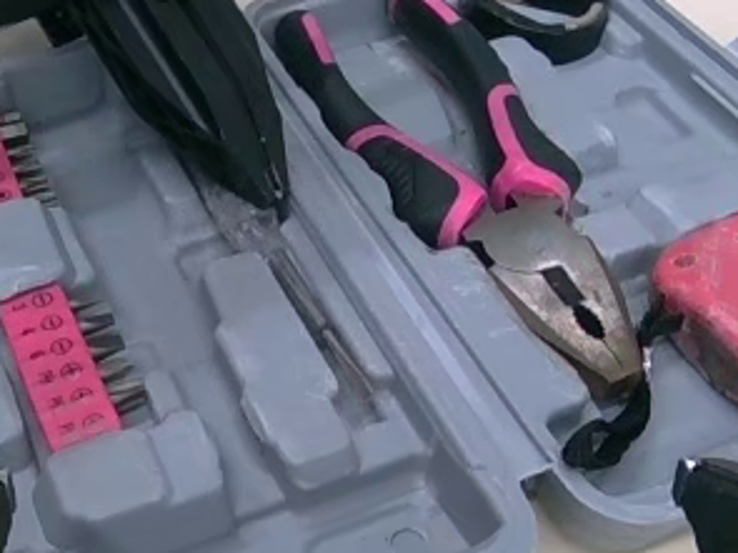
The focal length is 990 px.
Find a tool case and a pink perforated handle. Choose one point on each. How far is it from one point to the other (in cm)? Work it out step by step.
Tool case: pixel (241, 549), depth ≈ 20.4 cm
Pink perforated handle: pixel (63, 386), depth ≈ 22.2 cm
Difference across the image ≈ 5.2 cm
Depth difference = 22.2 - 20.4 = 1.8 cm
Straight-line distance = √(difference across the image² + depth difference²) = √(5.2² + 1.8²) = 5.5 cm
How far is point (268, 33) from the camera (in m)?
0.305
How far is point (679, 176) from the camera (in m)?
0.268
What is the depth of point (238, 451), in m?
0.218
